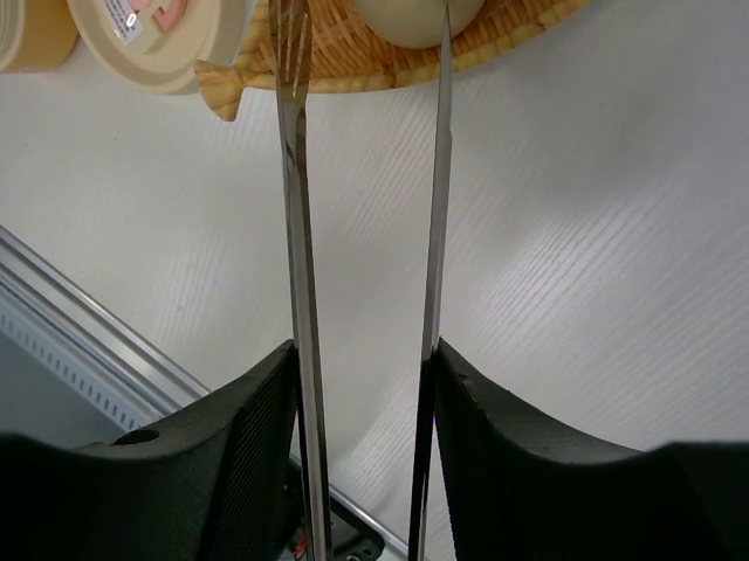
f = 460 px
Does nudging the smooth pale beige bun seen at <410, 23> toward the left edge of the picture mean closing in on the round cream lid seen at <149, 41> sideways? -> Yes
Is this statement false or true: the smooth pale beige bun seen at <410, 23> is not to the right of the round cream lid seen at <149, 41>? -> False
